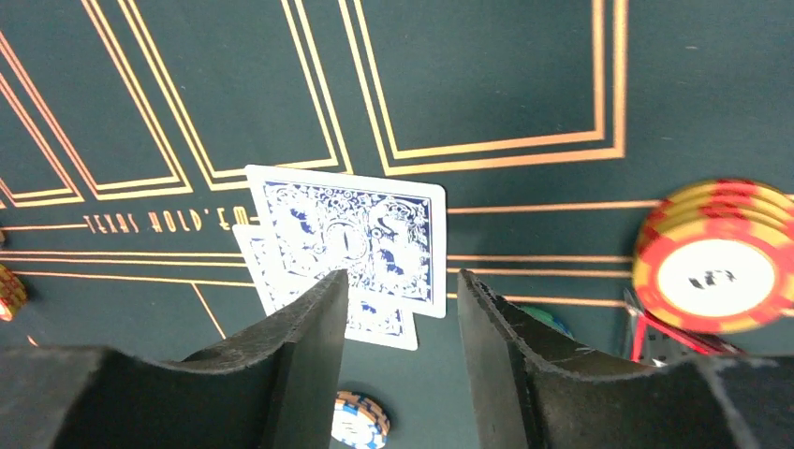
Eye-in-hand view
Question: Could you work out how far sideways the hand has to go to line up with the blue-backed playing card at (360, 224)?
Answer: 1.6 centimeters to the left.

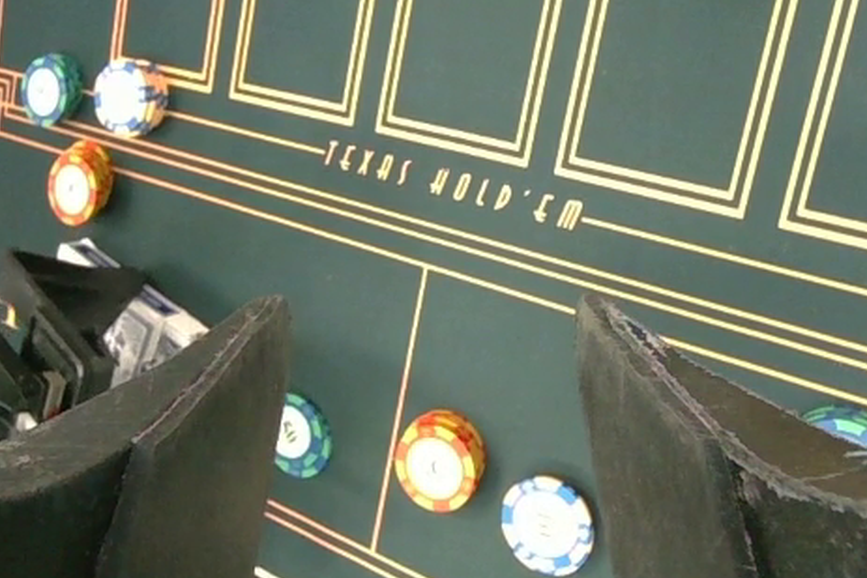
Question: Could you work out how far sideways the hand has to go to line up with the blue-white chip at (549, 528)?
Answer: 5.1 centimeters to the right.

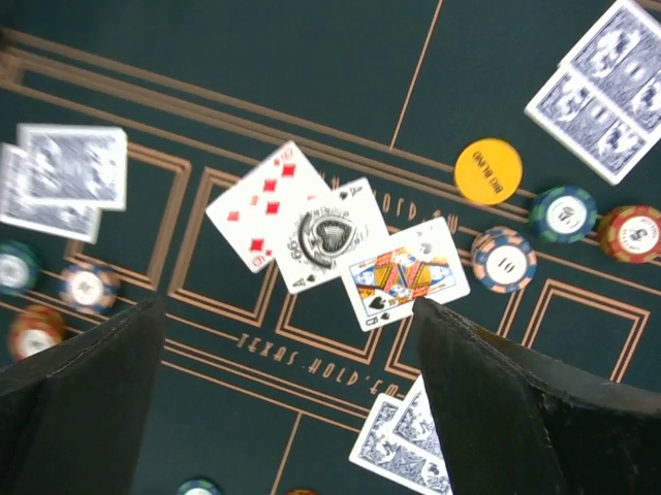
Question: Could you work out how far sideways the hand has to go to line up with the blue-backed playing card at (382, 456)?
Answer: 7.5 centimeters to the right.

